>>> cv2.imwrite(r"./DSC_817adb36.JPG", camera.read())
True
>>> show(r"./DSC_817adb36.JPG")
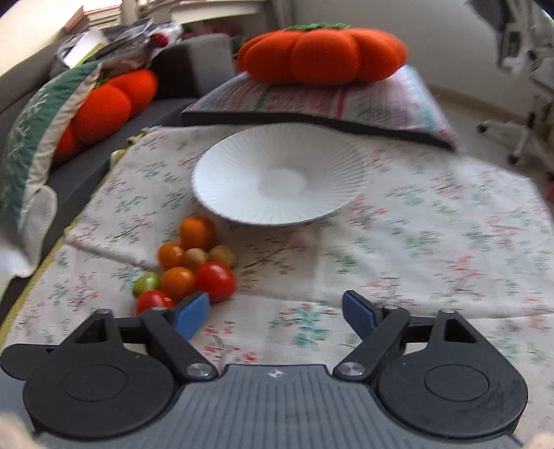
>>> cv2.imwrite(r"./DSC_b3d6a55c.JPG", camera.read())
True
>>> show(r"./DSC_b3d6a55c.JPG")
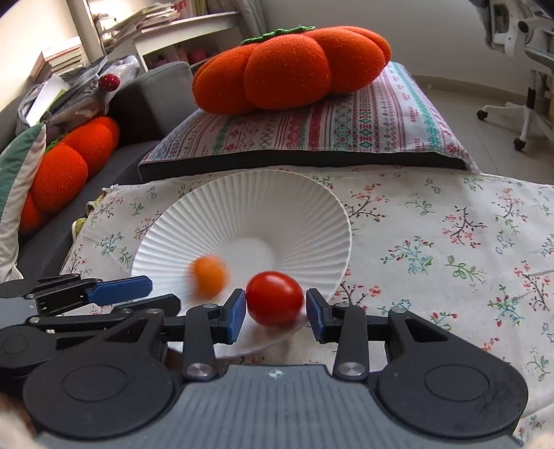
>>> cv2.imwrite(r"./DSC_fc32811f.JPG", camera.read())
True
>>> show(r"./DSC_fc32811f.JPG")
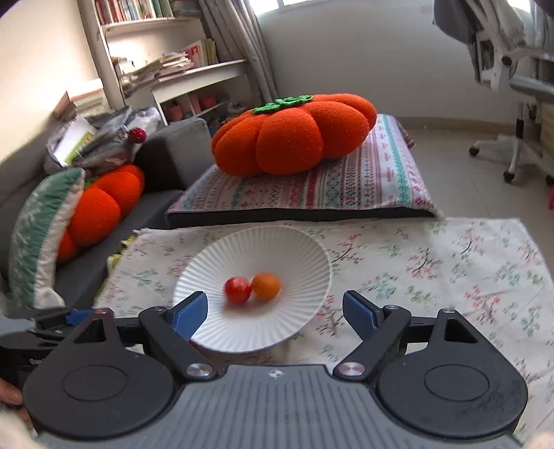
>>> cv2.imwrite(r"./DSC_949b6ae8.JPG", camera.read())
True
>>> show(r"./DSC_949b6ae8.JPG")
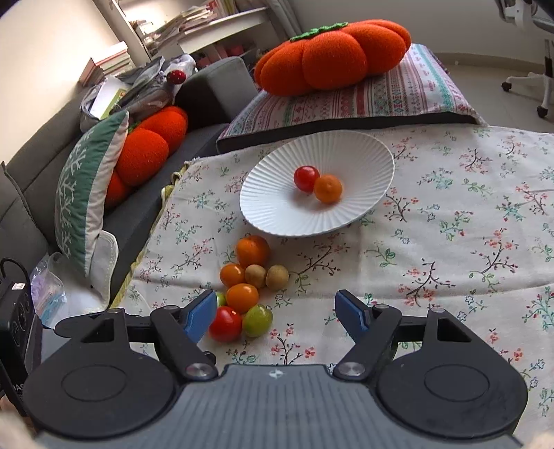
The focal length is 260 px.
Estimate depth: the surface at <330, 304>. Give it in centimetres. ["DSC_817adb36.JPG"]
Approximately 22 centimeters
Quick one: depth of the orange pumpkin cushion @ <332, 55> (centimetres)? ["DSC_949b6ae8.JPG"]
Approximately 36 centimeters
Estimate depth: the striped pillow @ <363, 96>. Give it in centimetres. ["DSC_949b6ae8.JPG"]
Approximately 40 centimeters
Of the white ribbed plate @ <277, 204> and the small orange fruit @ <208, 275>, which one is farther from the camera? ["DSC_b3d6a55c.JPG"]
The white ribbed plate
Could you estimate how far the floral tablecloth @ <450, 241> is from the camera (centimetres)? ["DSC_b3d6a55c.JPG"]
Approximately 22 centimeters
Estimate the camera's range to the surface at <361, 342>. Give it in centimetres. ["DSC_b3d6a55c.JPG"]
Approximately 7 centimeters
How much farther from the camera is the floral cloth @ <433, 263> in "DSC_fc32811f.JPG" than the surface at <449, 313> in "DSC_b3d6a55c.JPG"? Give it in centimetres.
14 centimeters
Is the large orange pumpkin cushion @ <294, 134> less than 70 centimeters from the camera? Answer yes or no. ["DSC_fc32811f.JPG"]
Yes
